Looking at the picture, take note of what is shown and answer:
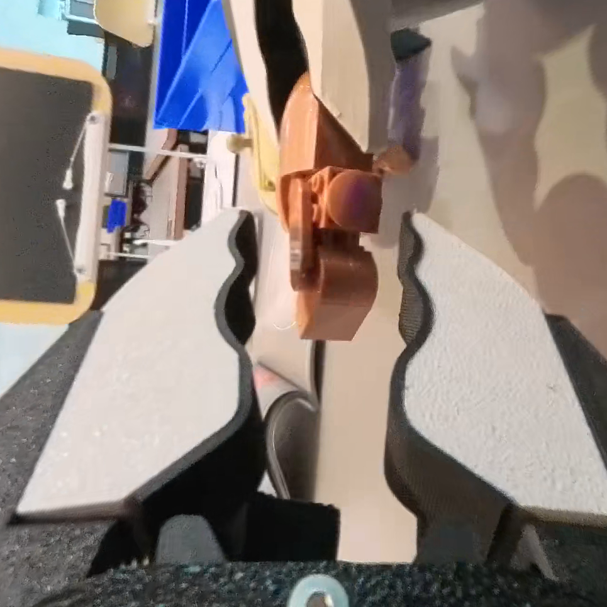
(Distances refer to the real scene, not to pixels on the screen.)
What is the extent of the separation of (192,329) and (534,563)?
60 millimetres

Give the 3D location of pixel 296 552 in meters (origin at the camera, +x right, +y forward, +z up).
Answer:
(-0.001, 0.120, -0.055)

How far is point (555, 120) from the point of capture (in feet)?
0.608

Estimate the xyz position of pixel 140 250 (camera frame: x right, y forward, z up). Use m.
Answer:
(-1.215, 3.864, 0.433)

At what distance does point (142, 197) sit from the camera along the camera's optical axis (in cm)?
397.9

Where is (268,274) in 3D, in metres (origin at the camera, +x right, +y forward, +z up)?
(-0.030, 0.471, 0.030)

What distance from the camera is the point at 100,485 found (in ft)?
0.219

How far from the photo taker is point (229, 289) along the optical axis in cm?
9.8

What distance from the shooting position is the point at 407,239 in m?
0.118

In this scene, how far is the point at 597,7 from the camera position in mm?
170

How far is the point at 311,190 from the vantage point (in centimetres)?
13.3

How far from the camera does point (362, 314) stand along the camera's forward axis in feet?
0.449

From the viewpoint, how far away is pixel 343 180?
0.418 feet
